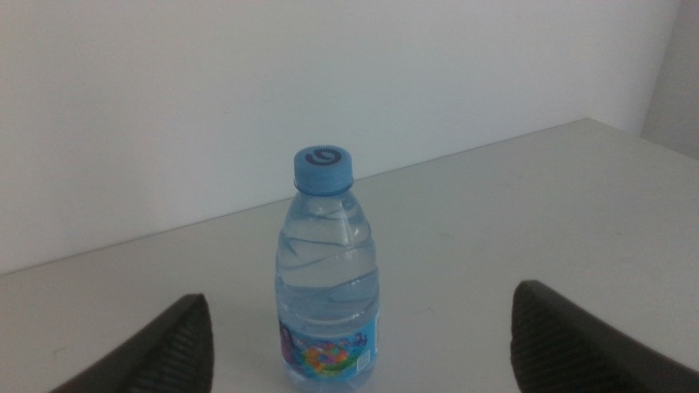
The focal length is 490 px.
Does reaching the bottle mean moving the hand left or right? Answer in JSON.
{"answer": "left"}

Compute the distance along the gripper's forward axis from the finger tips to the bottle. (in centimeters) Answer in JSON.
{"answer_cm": 15.8}

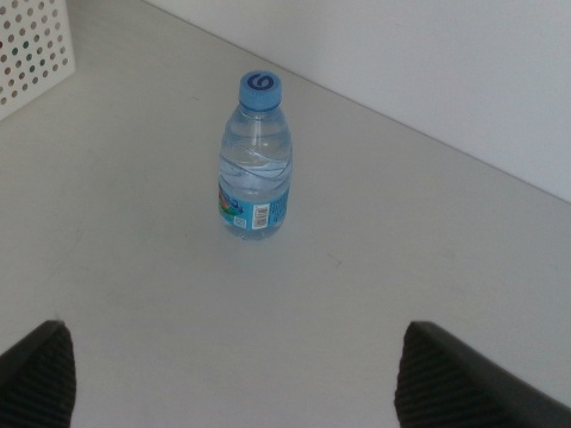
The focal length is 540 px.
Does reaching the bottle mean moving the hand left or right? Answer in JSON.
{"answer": "right"}

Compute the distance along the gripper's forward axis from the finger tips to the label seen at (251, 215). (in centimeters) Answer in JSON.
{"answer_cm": 34.8}

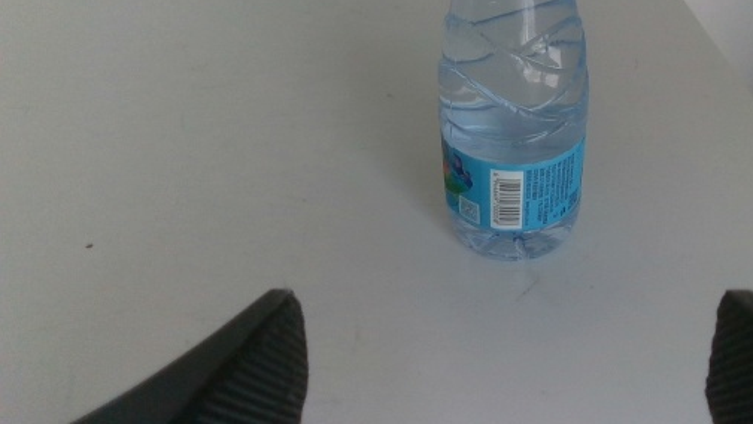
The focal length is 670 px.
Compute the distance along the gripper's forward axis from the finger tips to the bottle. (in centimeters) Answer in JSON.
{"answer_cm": 15.4}

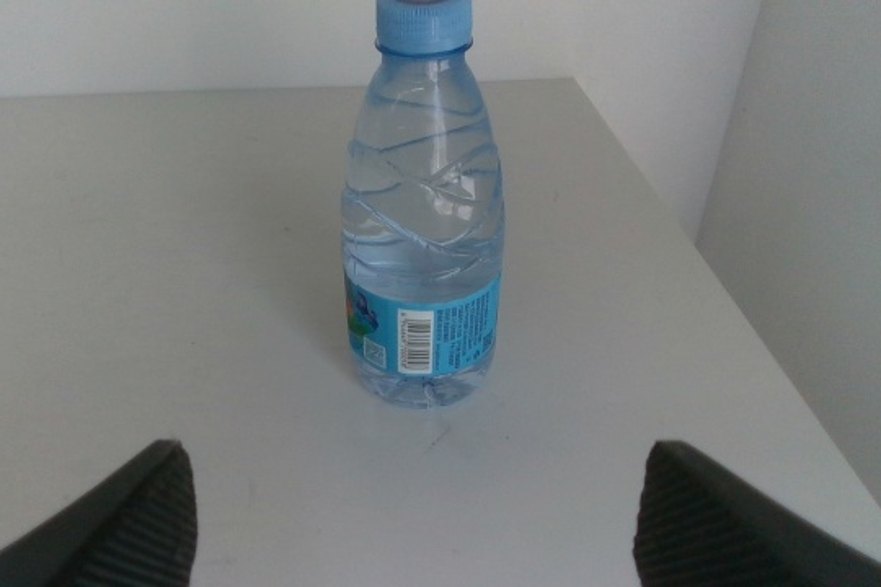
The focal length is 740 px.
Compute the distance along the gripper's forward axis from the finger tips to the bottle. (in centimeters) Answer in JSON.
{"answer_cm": 15.6}

